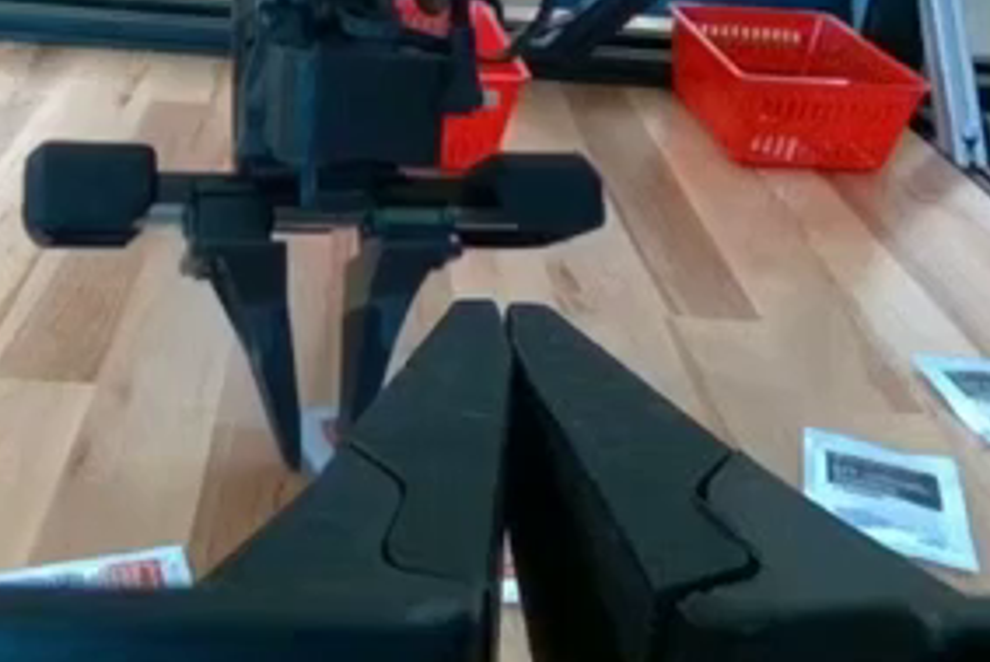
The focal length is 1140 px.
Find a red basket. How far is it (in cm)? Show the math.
Location: (799, 92)
Opposite edges: (672, 82), (920, 97)
Apparent size = sqrt((920 - 672)^2 + (97 - 82)^2) = 248 px
Physical size ≈ 14.7 cm
Distance = focal length * physical size / apparent size = 1140 * 14.7 / 248 = 67.6 cm
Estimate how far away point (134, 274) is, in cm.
48.6
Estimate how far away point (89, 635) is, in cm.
3.4
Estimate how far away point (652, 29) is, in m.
0.797
